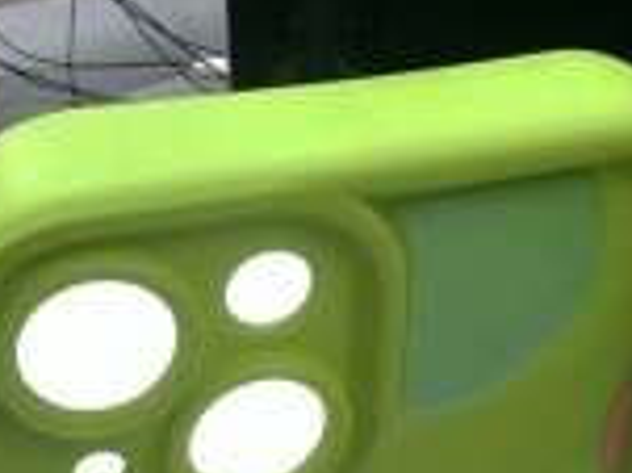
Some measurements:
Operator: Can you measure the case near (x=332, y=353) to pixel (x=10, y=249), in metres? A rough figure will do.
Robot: Around 0.03 metres.
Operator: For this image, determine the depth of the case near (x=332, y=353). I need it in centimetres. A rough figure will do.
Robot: I'd estimate 8 centimetres.
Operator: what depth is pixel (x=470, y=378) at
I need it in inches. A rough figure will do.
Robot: Looks like 3 inches.
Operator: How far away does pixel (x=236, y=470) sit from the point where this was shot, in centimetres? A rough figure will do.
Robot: It's 8 centimetres away.
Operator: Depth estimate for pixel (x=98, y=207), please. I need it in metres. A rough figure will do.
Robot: Roughly 0.07 metres.
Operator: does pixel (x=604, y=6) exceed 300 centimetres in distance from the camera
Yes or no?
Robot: No.
